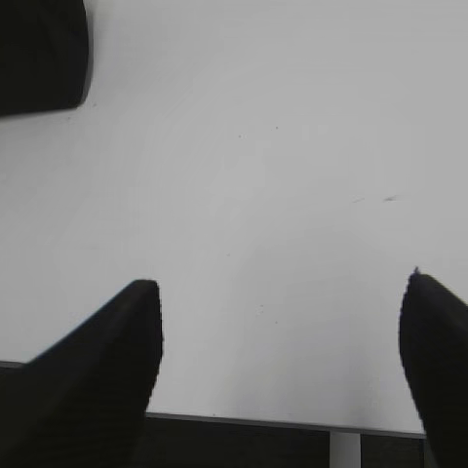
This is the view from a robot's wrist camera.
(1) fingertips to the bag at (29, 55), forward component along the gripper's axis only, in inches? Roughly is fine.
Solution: 12 in
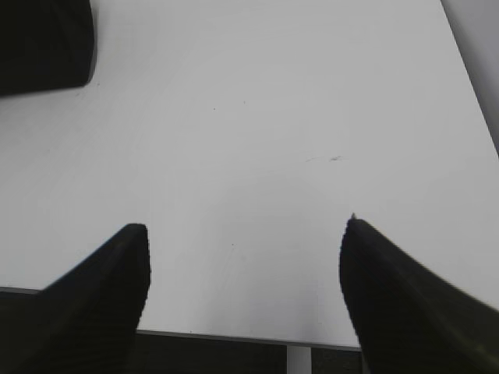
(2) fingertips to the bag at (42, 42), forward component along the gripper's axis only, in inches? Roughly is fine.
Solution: 12 in
